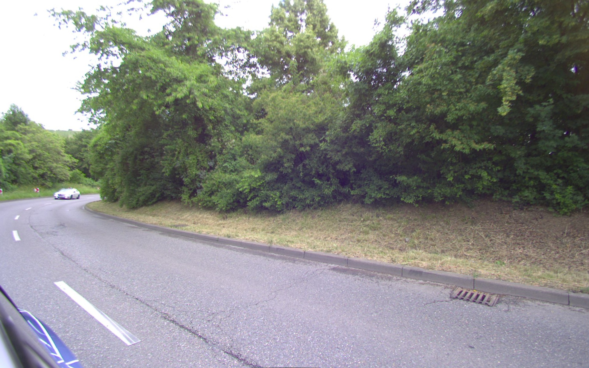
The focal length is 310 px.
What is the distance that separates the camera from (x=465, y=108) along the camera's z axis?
5455mm

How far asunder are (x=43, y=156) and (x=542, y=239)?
199 ft

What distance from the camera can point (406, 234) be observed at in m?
6.69

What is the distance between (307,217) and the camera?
8.96 meters

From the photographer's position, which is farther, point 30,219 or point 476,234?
point 30,219

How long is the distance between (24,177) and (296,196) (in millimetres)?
50277

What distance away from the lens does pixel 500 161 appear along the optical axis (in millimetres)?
6700

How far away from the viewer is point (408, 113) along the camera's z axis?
6.54 m

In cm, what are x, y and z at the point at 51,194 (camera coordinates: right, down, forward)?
(-3481, 165, 4459)

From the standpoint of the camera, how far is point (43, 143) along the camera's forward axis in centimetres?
4806

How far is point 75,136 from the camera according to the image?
71531mm

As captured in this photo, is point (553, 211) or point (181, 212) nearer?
point (553, 211)

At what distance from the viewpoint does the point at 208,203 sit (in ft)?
39.8

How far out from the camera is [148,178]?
18.2 m

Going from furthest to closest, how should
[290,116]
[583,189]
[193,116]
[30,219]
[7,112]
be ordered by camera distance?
[7,112] > [30,219] > [193,116] > [290,116] > [583,189]

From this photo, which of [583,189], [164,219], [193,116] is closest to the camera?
[583,189]

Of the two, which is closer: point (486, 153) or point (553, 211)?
point (553, 211)

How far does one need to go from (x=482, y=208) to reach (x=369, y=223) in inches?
95.6

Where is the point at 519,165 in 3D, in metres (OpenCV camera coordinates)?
(4.72, -0.35, 6.29)

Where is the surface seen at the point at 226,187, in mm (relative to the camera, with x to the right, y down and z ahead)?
(-2649, 167, 12741)

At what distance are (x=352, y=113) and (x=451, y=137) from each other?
2830 millimetres

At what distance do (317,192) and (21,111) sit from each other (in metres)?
60.1

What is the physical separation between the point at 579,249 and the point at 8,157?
49806 mm
